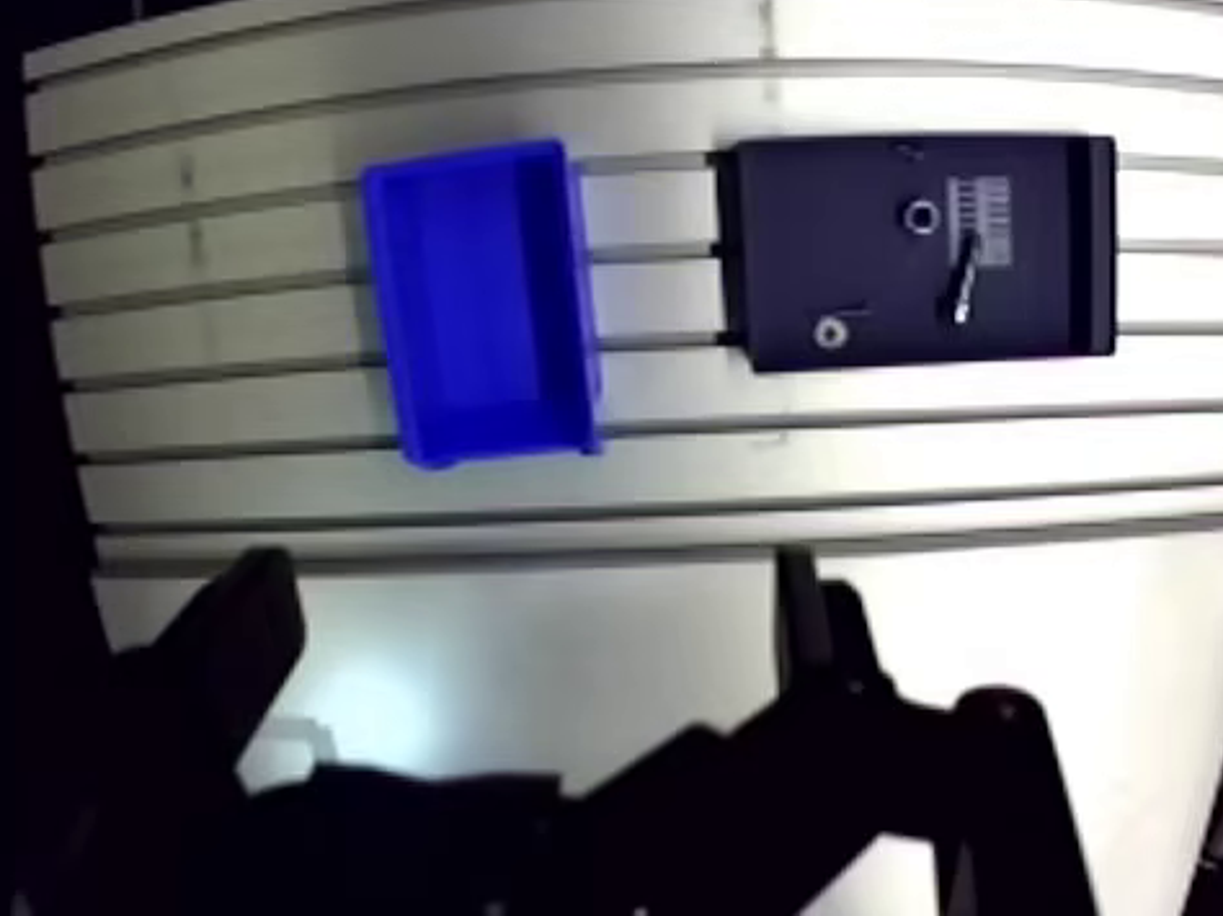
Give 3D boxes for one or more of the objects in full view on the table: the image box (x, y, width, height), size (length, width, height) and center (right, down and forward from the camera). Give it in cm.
blue plastic bin: [361, 142, 238, 328], [16.5, 10.7, 7.3], [-6.1, -8.0, 51.4] cm

